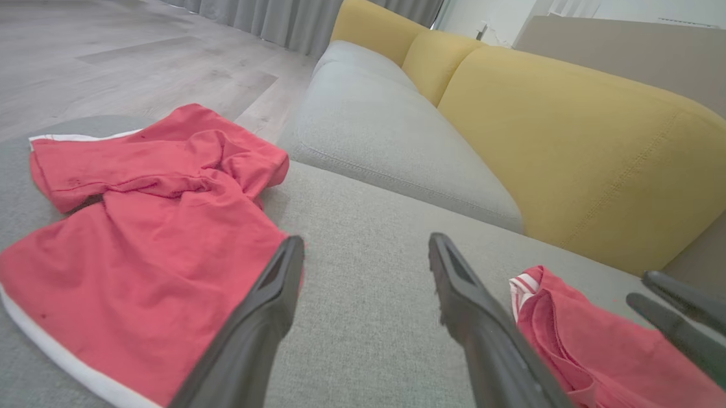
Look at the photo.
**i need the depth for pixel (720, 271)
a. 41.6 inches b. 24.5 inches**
b. 24.5 inches

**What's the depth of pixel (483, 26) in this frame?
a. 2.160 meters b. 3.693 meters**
a. 2.160 meters

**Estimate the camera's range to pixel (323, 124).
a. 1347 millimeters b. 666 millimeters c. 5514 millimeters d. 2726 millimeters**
b. 666 millimeters

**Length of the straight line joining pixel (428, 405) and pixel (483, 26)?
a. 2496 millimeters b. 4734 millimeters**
a. 2496 millimeters

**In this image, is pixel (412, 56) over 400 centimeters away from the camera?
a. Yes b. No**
b. No

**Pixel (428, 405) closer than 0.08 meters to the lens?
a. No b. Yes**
a. No

